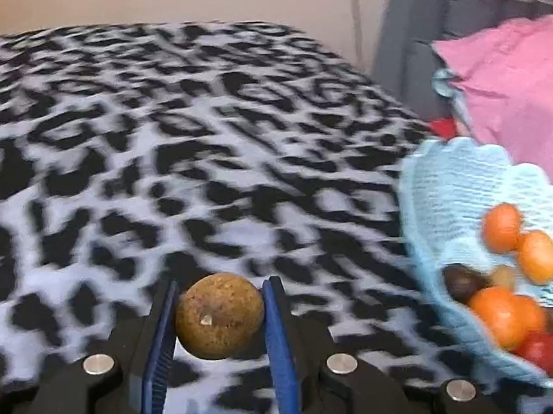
Which side of the image has the light blue lattice basket at (450, 183) in it, right or left?
Answer: right
Would the horizontal pixel coordinate of the centre be smaller than that of the light blue lattice basket at (450, 183)?
Answer: yes
